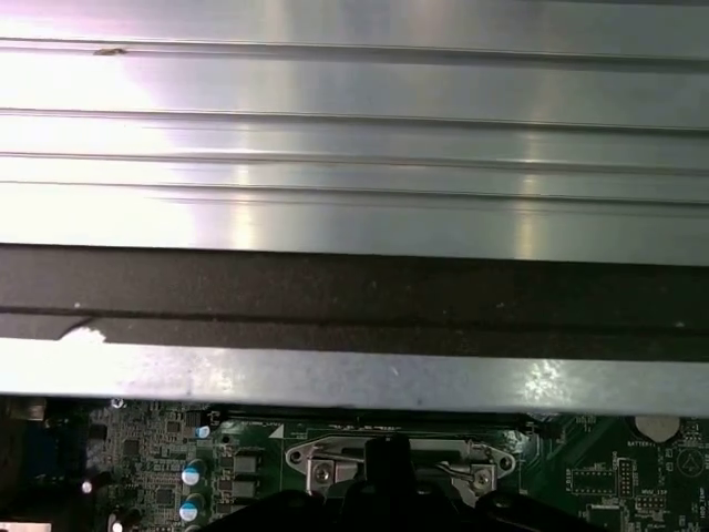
Between the cover at (334, 457) and the surface at (381, 268), the more distant from the lens is the cover at (334, 457).
The real-world distance between the case wall at (355, 293) and the cover at (334, 457) is approximately 0.161 meters.
The depth of the surface at (674, 482) is 0.196 meters.
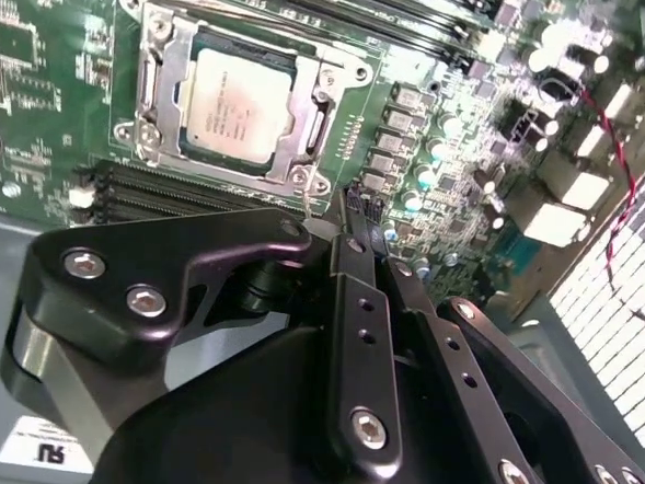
Between the surface at (473, 429) and the cpu cover at (153, 90), the more distant from the lens is the cpu cover at (153, 90).
The real-world distance between the surface at (59, 130) and the cpu cover at (153, 90) is approximately 0.054 meters.
The depth of the surface at (523, 483) is 0.066 meters.
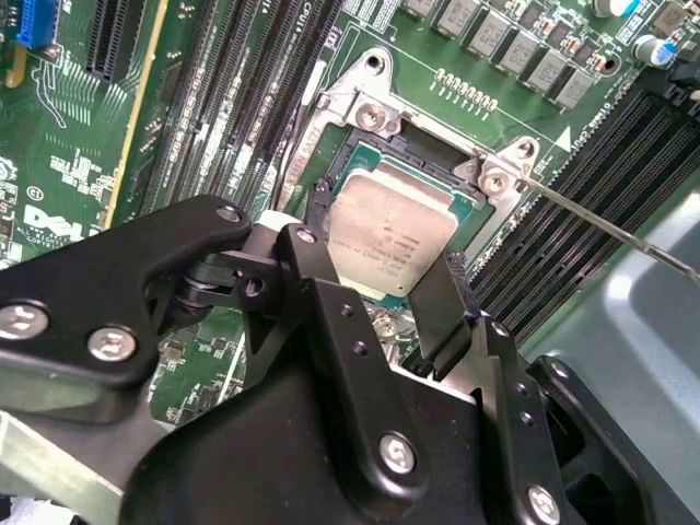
Between the thin locking lever at (595, 222) and the cpu at (389, 224), the more distant from the lens is the cpu.
The real-world distance between the thin locking lever at (595, 222) and the cpu at (389, 224) is approximately 0.060 meters.
The depth of the surface at (561, 493) is 0.073 meters.
